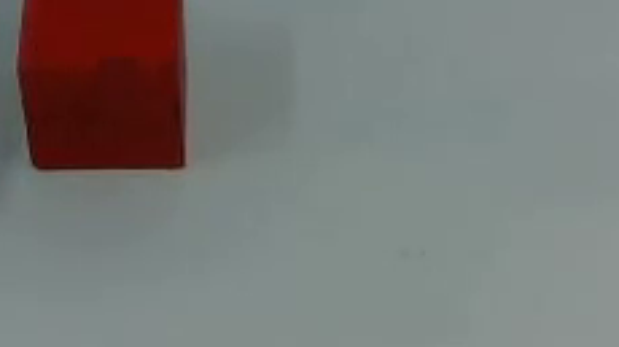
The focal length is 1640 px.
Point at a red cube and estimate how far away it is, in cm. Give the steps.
Location: (103, 17)
Edges: (20, 61), (184, 61)
Size in pixels = 184 − 20 = 164 px
True size ≈ 4.9 cm
Distance from the camera = focal length × true size / size in pixels = 1640 × 4.9 / 164 = 49.0 cm
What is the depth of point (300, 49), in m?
0.552
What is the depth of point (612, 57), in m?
0.544
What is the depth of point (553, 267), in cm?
48.8
